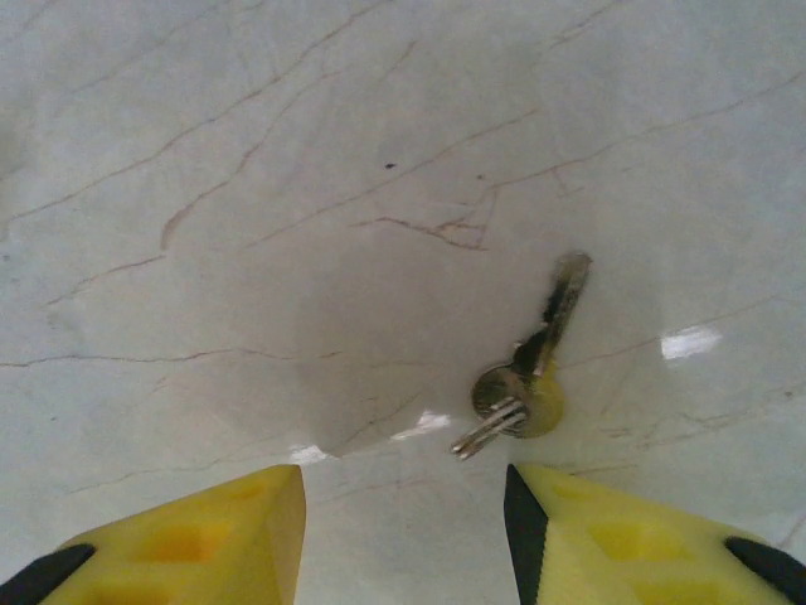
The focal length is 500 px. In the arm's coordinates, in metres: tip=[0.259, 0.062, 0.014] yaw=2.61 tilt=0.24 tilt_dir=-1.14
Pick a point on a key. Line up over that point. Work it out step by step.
Key: pixel (516, 397)
Where the gripper would land: (410, 472)
Offset right in the picture ~ 0.020 m
Offset up in the picture ~ 0.020 m
Picture right, in the arm's axes = (cos(yaw), sin(yaw)) = (cos(2.61), sin(2.61)) = (-0.862, 0.507)
Picture up, in the arm's axes = (-sin(yaw), cos(yaw)) = (-0.507, -0.862)
Move = offset right * picture right + offset up * picture up = 0.020 * (-0.862, 0.507) + 0.020 * (-0.507, -0.862) = (-0.027, -0.007) m
New position = tip + move = (0.259, 0.062) + (-0.027, -0.007) = (0.232, 0.055) m
Length of the move = sqrt((-0.027)**2 + (-0.007)**2) = 0.028 m
Lined up before moving (within 0.02 m)? 0.028 >= 0.02, so no
